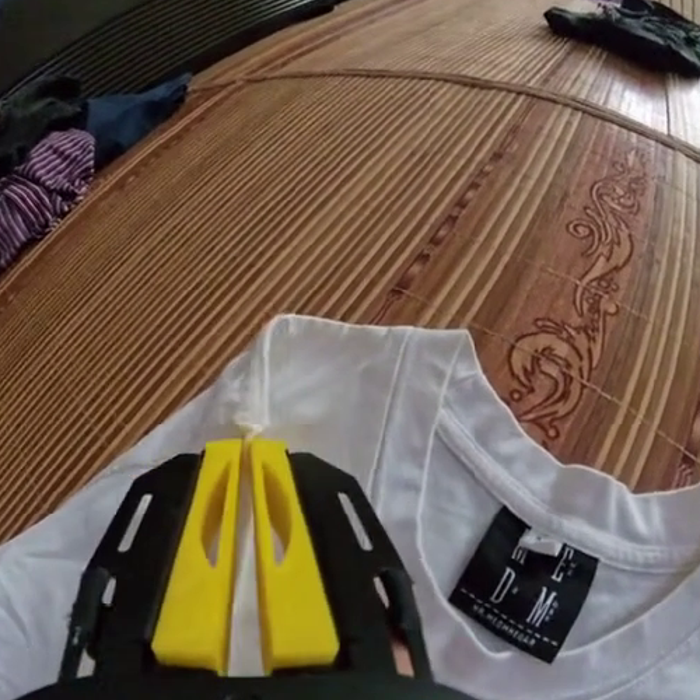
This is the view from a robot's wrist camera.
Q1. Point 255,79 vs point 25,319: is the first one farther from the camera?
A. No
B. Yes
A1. B

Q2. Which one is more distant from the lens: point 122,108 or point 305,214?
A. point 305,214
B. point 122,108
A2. B

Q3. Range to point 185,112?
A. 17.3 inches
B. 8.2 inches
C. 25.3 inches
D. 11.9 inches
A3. C

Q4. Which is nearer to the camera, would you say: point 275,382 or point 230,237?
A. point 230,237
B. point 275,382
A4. B

